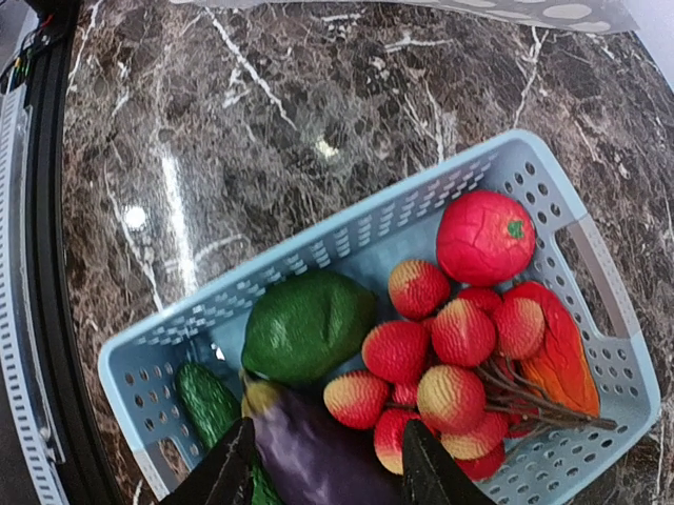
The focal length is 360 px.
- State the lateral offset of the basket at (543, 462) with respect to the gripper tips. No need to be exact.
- Right 15 cm.
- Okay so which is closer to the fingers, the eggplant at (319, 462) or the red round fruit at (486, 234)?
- The eggplant.
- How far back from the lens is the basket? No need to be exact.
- 18 cm.
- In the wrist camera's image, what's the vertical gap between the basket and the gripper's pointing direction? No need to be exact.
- Down 12 cm.
